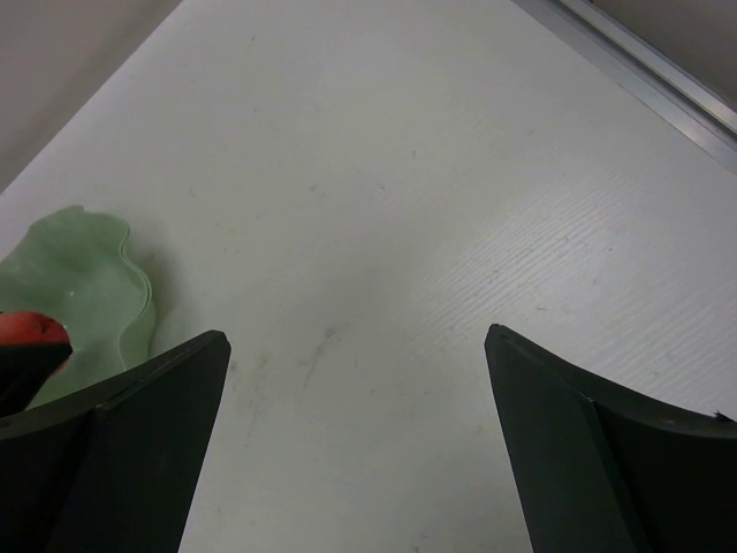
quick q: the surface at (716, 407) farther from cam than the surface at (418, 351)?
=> no
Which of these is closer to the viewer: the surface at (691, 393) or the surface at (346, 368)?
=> the surface at (691, 393)
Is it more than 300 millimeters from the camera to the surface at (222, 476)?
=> yes
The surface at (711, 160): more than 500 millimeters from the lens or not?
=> no
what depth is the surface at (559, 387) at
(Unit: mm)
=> 90 millimeters
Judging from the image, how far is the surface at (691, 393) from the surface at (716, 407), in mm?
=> 14 millimeters
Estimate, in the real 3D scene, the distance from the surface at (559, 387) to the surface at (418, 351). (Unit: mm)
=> 246 millimeters
